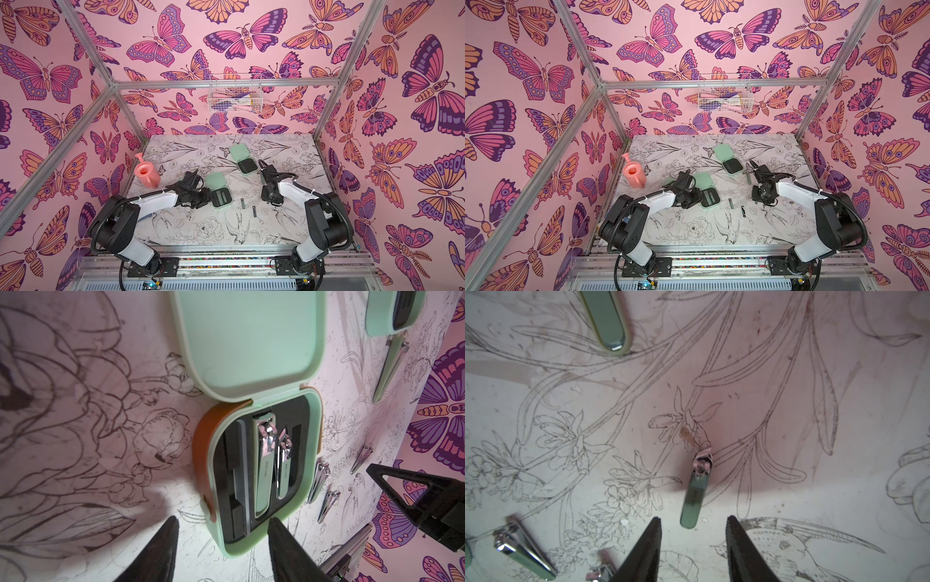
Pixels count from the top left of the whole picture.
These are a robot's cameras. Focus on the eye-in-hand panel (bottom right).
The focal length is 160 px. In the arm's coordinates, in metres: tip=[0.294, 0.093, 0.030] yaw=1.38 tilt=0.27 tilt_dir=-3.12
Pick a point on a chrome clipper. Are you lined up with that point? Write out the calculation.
Chrome clipper: pixel (523, 550)
Where the gripper would land: (696, 508)
Error right in the image ≈ -0.130 m
Error up in the image ≈ -0.037 m
Image right, in the arm's axes = (cos(yaw), sin(yaw)) = (cos(1.38), sin(1.38)) = (0.190, 0.982)
Image up, in the arm's axes = (-sin(yaw), cos(yaw)) = (-0.982, 0.190)
Move = error right × image right + error up × image up = -0.130 × (0.190, 0.982) + (-0.037) × (-0.982, 0.190) = (0.012, -0.135) m
Goal = tip + move = (0.294, 0.093) + (0.012, -0.135) = (0.306, -0.042) m
Distance to move = √(0.012² + (-0.135)²) = 0.136 m
Lined up (within 0.02 m)? 0.136 ≥ 0.02, so no
